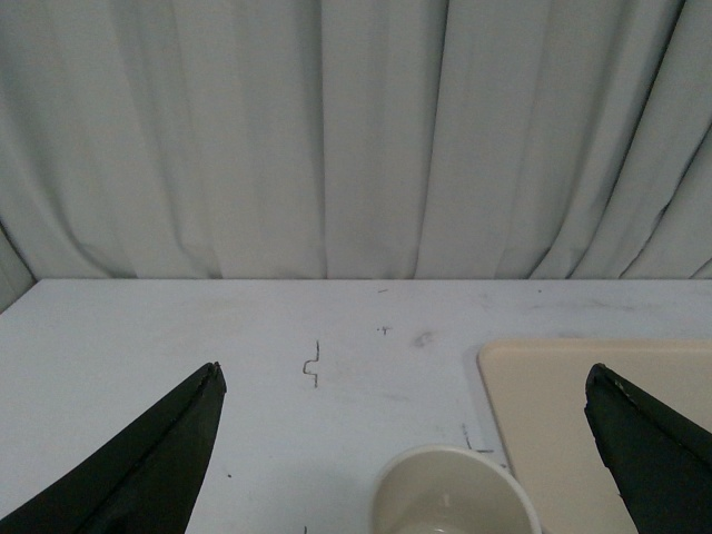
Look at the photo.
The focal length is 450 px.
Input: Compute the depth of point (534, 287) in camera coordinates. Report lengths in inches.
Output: Its depth is about 23.8 in.
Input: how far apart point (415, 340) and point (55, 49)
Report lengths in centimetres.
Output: Looks like 47.8 cm.
